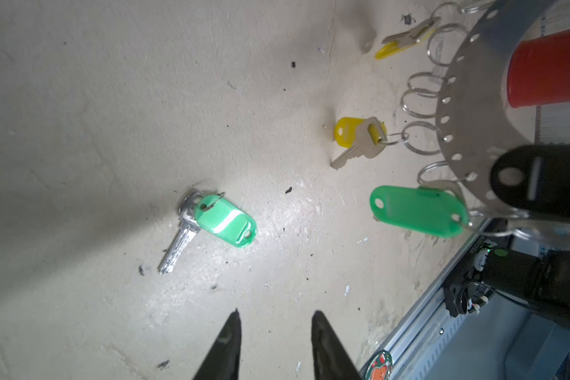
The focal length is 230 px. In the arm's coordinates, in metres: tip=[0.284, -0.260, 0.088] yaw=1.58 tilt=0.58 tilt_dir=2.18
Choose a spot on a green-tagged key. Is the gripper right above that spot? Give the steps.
Green-tagged key: pixel (224, 220)
Where the gripper would land: (273, 322)
Offset right in the image: about 0.000 m
Offset up in the image: about 0.025 m
Image right, in the arm's axes = (cos(yaw), sin(yaw)) = (cos(1.58), sin(1.58)) = (-0.009, 1.000)
Image up, in the arm's axes = (-sin(yaw), cos(yaw)) = (-1.000, -0.009)
Move = offset right * image right + offset up * image up = 0.000 * (-0.009, 1.000) + 0.025 * (-1.000, -0.009) = (-0.025, 0.000) m
New position = tip + move = (0.284, -0.260) + (-0.025, 0.000) = (0.259, -0.260) m
Distance to move = sqrt((-0.025)^2 + 0.000^2) = 0.025 m
Lined up (within 0.02 m)? 0.025 >= 0.02, so no
